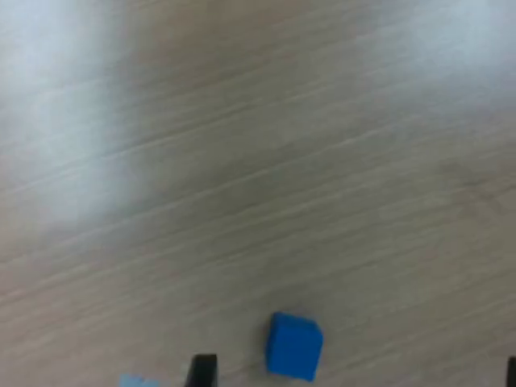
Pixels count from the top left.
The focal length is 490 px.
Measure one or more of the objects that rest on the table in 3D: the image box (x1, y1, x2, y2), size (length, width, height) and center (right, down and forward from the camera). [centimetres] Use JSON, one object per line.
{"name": "blue cube", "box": [266, 312, 323, 381], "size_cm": [2.8, 2.7, 2.8], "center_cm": [1.9, 8.3, 27.5]}

